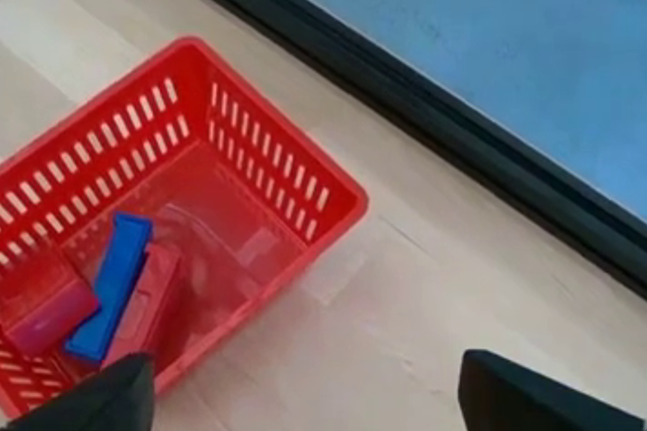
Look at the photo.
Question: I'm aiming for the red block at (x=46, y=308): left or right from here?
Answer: left

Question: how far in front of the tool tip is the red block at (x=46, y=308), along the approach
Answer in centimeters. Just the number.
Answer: 11.4

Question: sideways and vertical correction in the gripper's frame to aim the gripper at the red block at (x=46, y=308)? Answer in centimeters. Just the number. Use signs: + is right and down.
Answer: [-9.3, 3.6]

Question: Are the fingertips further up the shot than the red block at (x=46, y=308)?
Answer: no

